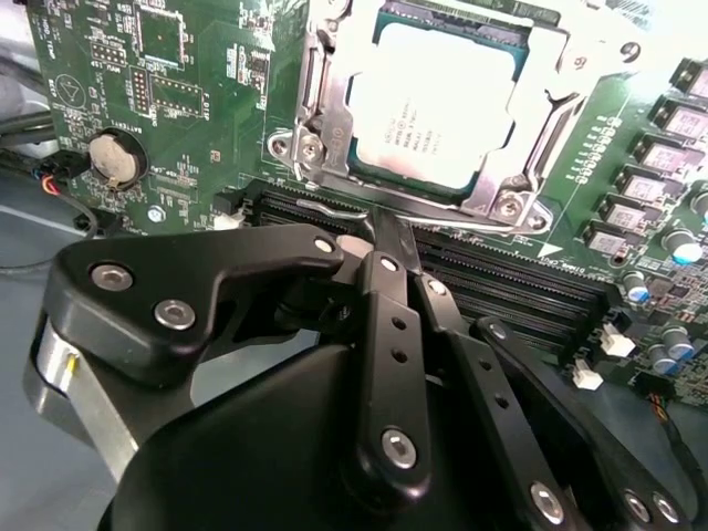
- Estimate how far from the lens point (575,127) is. (Unit: m) Format: JSON
- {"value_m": 0.132}
- How far is point (45,320) from where the picture was taken, in m? Format: JSON
- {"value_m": 0.074}
- How far is it from point (575,127) over to point (45,320), in m? Format: JSON
- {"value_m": 0.143}
- i need the depth for point (314,34)
(Unit: m) Format: JSON
- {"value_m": 0.129}
- What is the distance between the camera and point (65,299), in m? Format: JSON
- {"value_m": 0.068}
- Give the depth of point (290,160) relative to the camera. (Unit: m) Format: JSON
- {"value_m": 0.160}
- Please tell me the depth of point (379,382) as seen from the camera. (Unit: m) Format: JSON
- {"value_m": 0.076}
